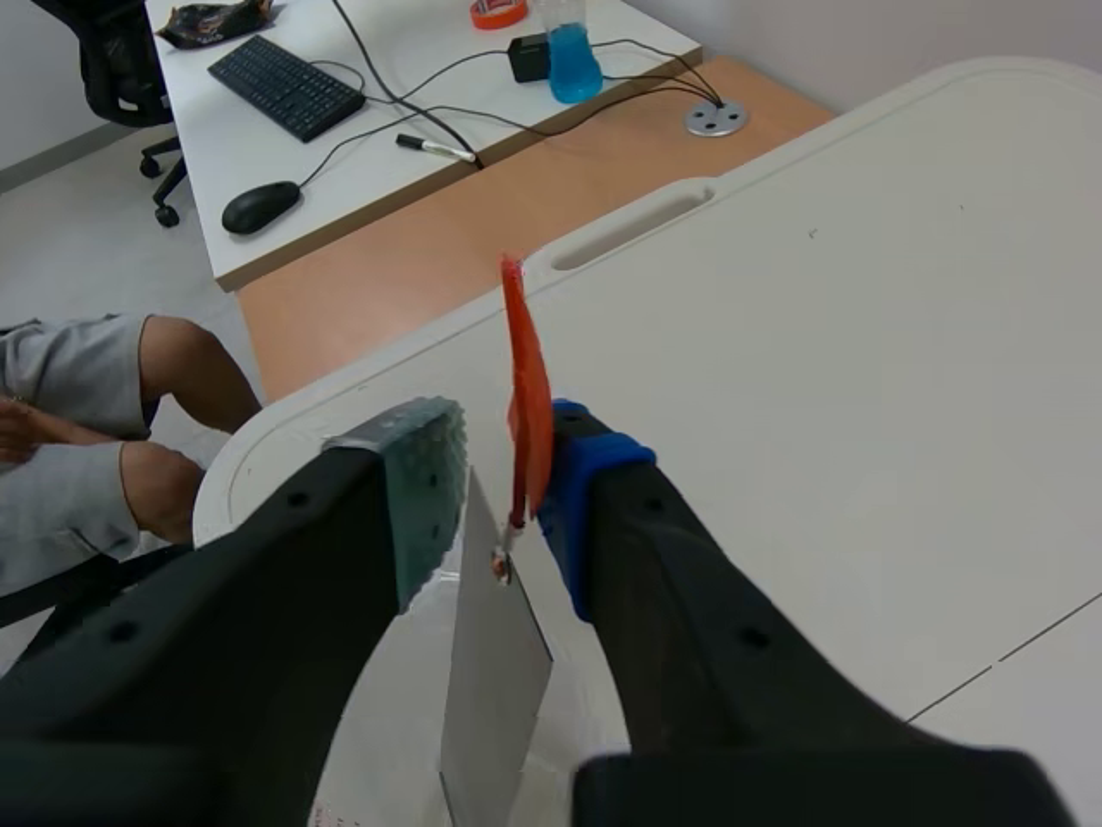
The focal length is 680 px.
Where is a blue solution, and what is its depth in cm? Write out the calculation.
Location: (575, 78)
Endpoints: (550, 70), (593, 56)
Span in pixels = √((593 - 550)² + (70 - 56)²) = 45 px
True span ≈ 5.6 cm
Distance = focal length × true span / span in pixels = 680 × 5.6 / 45 = 84.6 cm
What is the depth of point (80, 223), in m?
2.427
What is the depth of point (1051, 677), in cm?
21.2
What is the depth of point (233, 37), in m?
1.235
